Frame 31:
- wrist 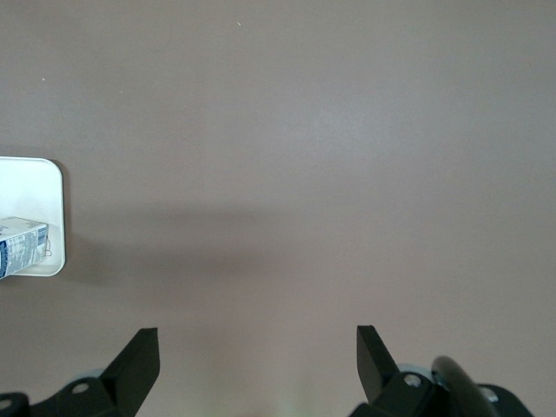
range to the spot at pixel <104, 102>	23.5 inches
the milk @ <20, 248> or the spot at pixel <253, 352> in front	the milk @ <20, 248>
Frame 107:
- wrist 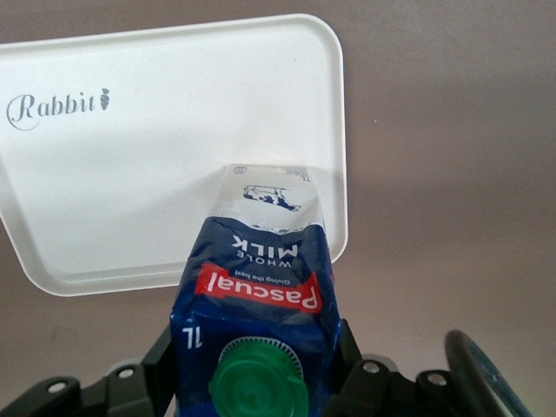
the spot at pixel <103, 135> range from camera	11.1 inches
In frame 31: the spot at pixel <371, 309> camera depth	25.5 inches
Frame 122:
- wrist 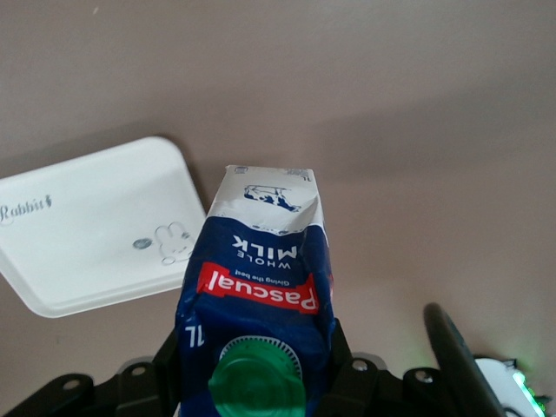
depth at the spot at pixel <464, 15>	14.7 inches
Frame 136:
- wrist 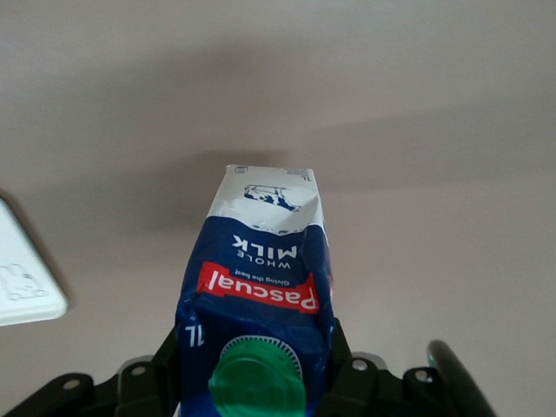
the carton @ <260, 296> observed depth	5.7 inches
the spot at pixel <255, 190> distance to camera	9.7 inches
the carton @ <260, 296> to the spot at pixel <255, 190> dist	4.5 inches
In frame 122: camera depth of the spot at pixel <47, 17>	14.0 inches
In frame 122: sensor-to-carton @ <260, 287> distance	6.0 inches
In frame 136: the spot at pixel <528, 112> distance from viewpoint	14.2 inches
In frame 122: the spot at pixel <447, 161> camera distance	17.7 inches
